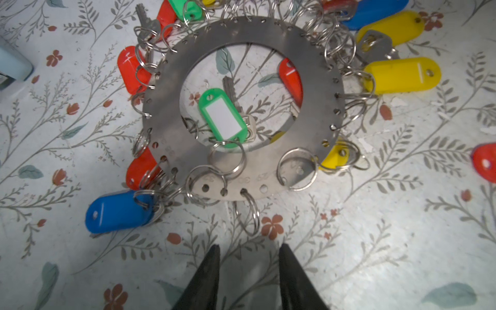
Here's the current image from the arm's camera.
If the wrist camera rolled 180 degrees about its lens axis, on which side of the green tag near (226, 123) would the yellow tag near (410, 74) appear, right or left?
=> Left.
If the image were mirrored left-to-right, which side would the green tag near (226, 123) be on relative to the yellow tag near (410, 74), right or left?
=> Right.
